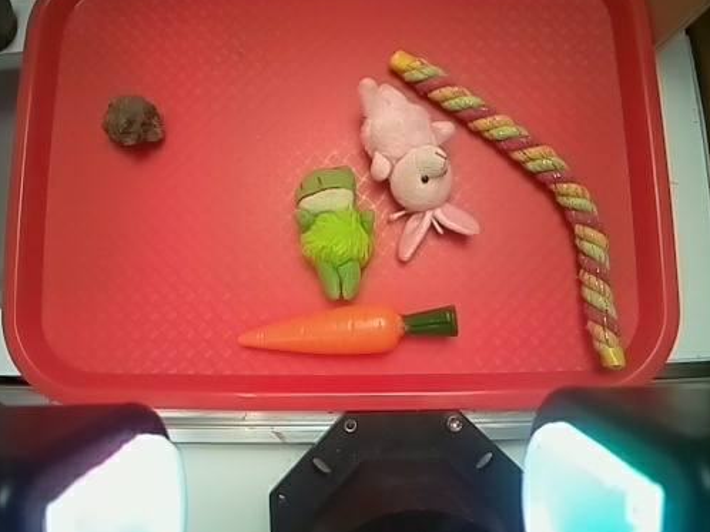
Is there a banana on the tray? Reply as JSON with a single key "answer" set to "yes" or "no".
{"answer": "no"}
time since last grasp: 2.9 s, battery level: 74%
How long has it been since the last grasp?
2.9 s
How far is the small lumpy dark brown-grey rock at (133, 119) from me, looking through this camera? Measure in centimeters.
27.4
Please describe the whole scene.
A red tray holds a pink plush rabbit, a small green frog-like figure, an orange carrot, a brown lumpy rock-like object and a curved, twisted multicoloured stick. The items are spread out with open space between them. Parts of a dark gripper are visible along the bottom edge of the view.
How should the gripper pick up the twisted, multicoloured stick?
Grip it across its narrow width near the middle of the curve, and lift it gently in case it is brittle.
